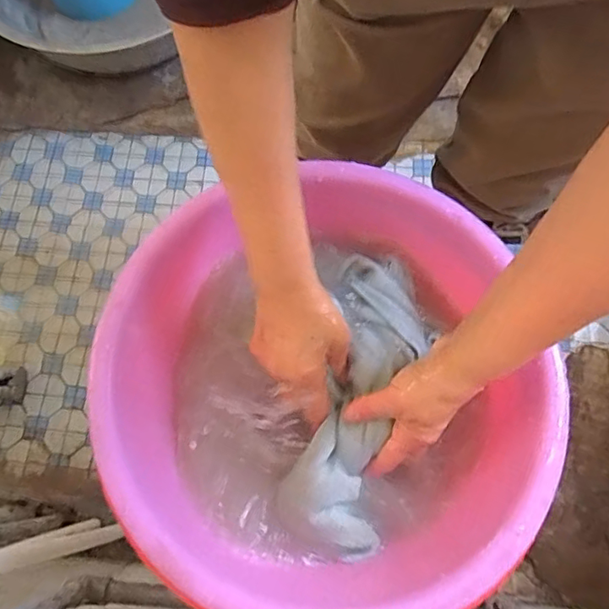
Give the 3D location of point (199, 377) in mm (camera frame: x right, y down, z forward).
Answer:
(-100, 64, 492)

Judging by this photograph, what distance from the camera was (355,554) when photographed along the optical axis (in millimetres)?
437

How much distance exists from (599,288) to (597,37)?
274 mm

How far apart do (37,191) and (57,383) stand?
466mm

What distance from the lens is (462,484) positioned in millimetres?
441

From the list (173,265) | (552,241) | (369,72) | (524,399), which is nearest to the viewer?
(552,241)

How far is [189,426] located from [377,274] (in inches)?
8.76

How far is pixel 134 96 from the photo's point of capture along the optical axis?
1.171 m

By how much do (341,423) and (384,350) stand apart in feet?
0.242

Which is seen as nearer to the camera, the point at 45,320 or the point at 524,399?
the point at 524,399

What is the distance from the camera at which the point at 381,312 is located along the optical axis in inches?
19.17

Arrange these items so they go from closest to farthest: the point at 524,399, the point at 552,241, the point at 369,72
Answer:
the point at 552,241 < the point at 524,399 < the point at 369,72

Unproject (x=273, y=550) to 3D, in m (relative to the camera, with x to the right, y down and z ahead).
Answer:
(-0.027, 0.186, 0.426)

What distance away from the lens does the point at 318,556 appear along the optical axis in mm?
437

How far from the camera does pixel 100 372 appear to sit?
41.1cm

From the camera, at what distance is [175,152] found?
1.177 metres

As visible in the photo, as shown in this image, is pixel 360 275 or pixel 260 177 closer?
pixel 260 177

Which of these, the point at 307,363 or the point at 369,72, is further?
the point at 369,72

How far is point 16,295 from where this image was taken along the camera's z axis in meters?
1.085

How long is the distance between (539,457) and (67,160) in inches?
46.01

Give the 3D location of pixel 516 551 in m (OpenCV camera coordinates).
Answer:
(0.138, 0.159, 0.374)

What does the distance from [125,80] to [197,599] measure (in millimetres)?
1144

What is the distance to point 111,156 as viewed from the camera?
46.42 inches
